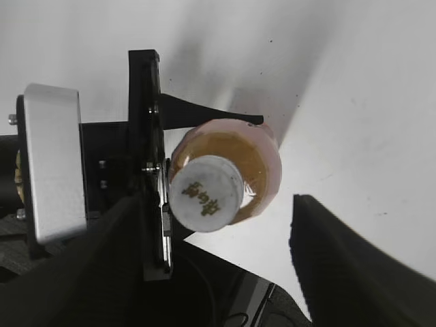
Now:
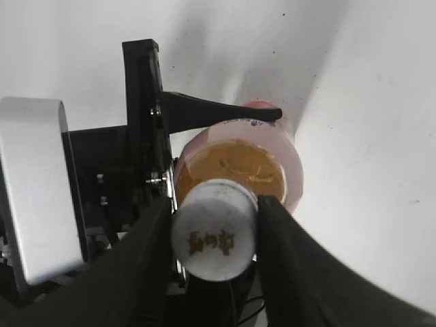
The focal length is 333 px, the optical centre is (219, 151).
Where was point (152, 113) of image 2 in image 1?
[150, 111]
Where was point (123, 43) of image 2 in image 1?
[129, 51]
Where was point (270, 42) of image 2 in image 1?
[258, 63]
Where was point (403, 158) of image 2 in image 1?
[374, 174]
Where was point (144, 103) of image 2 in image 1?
[144, 103]
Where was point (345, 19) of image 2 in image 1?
[325, 48]
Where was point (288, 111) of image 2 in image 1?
[272, 126]
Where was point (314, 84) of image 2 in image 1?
[296, 103]
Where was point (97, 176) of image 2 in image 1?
[99, 162]
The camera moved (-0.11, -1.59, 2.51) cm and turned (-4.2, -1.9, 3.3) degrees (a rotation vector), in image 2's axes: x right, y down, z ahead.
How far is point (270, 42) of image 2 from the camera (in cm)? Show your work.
Match in image 1: (258, 63)
Lens distortion: small
Corrected for the turn = (258, 63) rotated by (4.2, 1.9, -3.3) degrees = (264, 33)
Parallax in y = 33 − 42 = -9 px, too small to triangulate
Depth ≈ 29.2 cm
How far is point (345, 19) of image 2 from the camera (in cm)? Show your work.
Match in image 1: (325, 48)
Lens distortion: small
Corrected for the turn = (325, 48) rotated by (4.2, 1.9, -3.3) degrees = (333, 13)
Parallax in x = 333 − 345 = -12 px
Pixels from centre = 333 − 219 = 114 px
Depth = (focal length × move right − pixels from centre × move ahead) ÷ parallax = (333 × (-0.11) − 114 × 2.51) ÷ (-12) = (-36.63 − 286.14) ÷ (-12) = -322.77 ÷ (-12) = 26.9 cm
